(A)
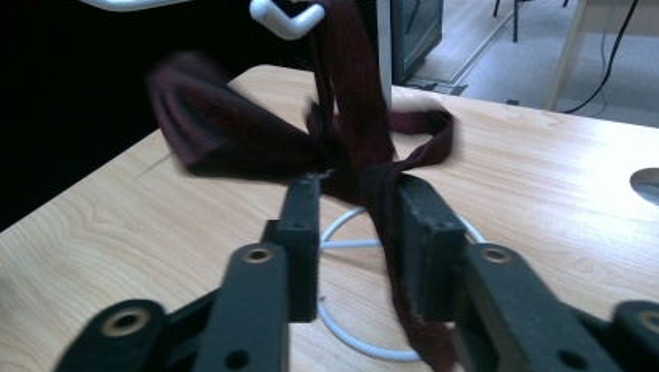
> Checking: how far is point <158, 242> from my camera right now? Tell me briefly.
32 centimeters.
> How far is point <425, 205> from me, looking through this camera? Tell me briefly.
8 centimeters or so.
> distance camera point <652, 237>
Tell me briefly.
Approximately 24 centimeters.
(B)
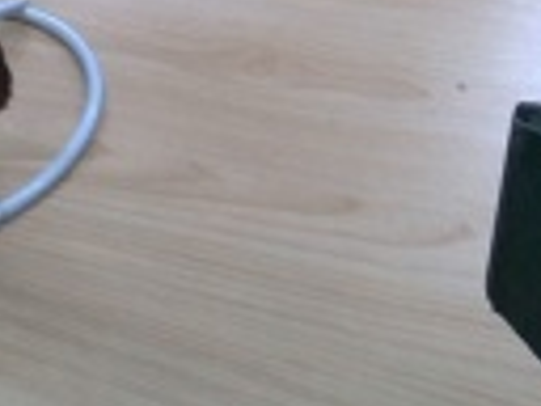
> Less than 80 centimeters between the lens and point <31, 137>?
Yes.
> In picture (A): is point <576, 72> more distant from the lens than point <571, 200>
Yes.
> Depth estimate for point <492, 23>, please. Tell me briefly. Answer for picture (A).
I'd estimate 208 centimeters.
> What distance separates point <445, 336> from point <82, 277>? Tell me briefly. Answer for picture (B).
About 10 centimeters.
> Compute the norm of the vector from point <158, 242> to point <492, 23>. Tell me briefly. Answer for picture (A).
Looks like 235 centimeters.
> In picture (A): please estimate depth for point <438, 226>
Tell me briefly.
Around 7 centimeters.
